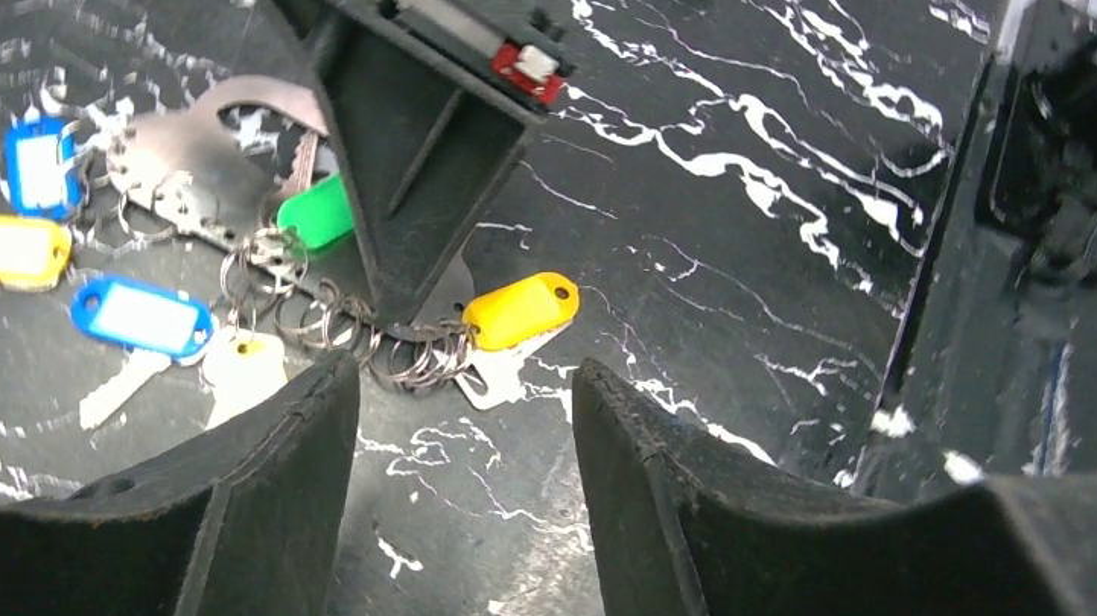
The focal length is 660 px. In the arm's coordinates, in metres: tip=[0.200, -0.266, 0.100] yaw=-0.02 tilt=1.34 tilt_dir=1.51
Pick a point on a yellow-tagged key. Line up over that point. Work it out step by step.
Yellow-tagged key: at (531, 306)
Going straight down, the gripper lands at: (417, 448)
Gap right in the picture ≈ 0.040 m
Gap up in the picture ≈ 0.053 m
Picture right, in the arm's axes = (cos(yaw), sin(yaw)) = (cos(-0.02), sin(-0.02)) = (1.000, -0.020)
Picture up, in the arm's axes = (-sin(yaw), cos(yaw)) = (0.020, 1.000)
Move = gap right × picture right + gap up × picture up = 0.040 × (1.000, -0.020) + 0.053 × (0.020, 1.000) = (0.041, 0.052) m
New position = tip + move = (0.200, -0.266) + (0.041, 0.052) = (0.241, -0.214) m
Distance to move = √(0.041² + 0.052²) = 0.066 m
Lined up to begin with (within 0.02 m)? 0.066 ≥ 0.02, so no
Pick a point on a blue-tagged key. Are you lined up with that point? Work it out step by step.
Blue-tagged key: at (43, 184)
Going straight down, the gripper lands at: (417, 448)
Gap right in the picture ≈ -0.141 m
Gap up in the picture ≈ 0.087 m
Picture right, in the arm's axes = (cos(yaw), sin(yaw)) = (cos(-0.02), sin(-0.02)) = (1.000, -0.020)
Picture up, in the arm's axes = (-sin(yaw), cos(yaw)) = (0.020, 1.000)
Move = gap right × picture right + gap up × picture up = -0.141 × (1.000, -0.020) + 0.087 × (0.020, 1.000) = (-0.139, 0.090) m
New position = tip + move = (0.200, -0.266) + (-0.139, 0.090) = (0.061, -0.176) m
Distance to move = √((-0.139)² + 0.090²) = 0.166 m
Lined up (within 0.02 m)? 0.166 ≥ 0.02, so no
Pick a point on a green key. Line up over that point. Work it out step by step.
Green key: at (312, 212)
Going straight down, the gripper lands at: (417, 448)
Gap right in the picture ≈ -0.044 m
Gap up in the picture ≈ 0.083 m
Picture right, in the arm's axes = (cos(yaw), sin(yaw)) = (cos(-0.02), sin(-0.02)) = (1.000, -0.020)
Picture up, in the arm's axes = (-sin(yaw), cos(yaw)) = (0.020, 1.000)
Move = gap right × picture right + gap up × picture up = -0.044 × (1.000, -0.020) + 0.083 × (0.020, 1.000) = (-0.042, 0.084) m
New position = tip + move = (0.200, -0.266) + (-0.042, 0.084) = (0.158, -0.182) m
Distance to move = √((-0.042)² + 0.084²) = 0.094 m
Lined up to begin with (within 0.02 m)? 0.094 ≥ 0.02, so no
